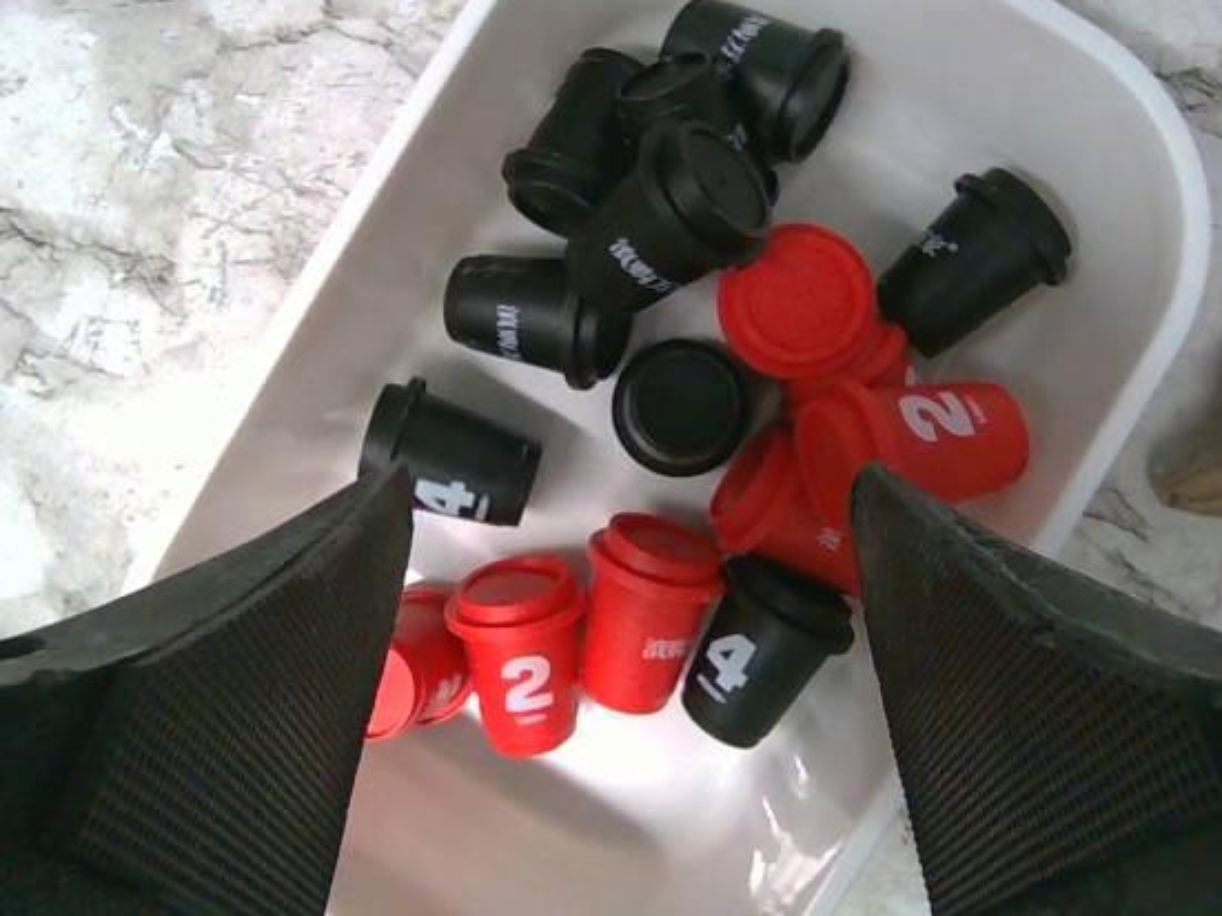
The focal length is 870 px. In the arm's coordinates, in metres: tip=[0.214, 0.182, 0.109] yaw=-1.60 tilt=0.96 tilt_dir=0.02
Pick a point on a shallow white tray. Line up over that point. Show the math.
Shallow white tray: at (642, 821)
Spot straight below the gripper: (646, 482)
Gap right in the picture: about -0.002 m
Gap up in the picture: about -0.095 m
Picture right, in the arm's axes = (cos(yaw), sin(yaw)) = (cos(-1.60), sin(-1.60)) = (-0.029, -1.000)
Picture up, in the arm's axes = (-sin(yaw), cos(yaw)) = (1.000, -0.029)
Move = gap right * picture right + gap up * picture up = -0.002 * (-0.029, -1.000) + (-0.095) * (1.000, -0.029) = (-0.095, 0.005) m
New position = tip + move = (0.214, 0.182) + (-0.095, 0.005) = (0.119, 0.187) m
Length of the move = sqrt((-0.095)^2 + 0.005^2) = 0.095 m
Lined up before the move (within 0.02 m)? 0.095 >= 0.02, so no
